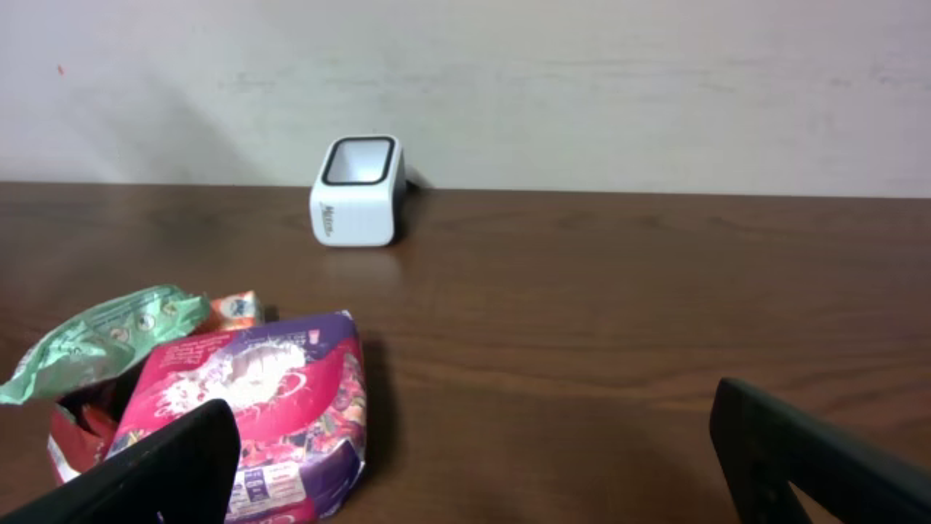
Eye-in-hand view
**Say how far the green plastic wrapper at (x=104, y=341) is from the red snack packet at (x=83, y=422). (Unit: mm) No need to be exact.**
47

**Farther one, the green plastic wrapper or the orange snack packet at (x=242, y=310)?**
orange snack packet

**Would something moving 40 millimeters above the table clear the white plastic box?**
No

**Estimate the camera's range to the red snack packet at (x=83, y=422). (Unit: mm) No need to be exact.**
272

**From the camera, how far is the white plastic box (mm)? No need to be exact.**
471

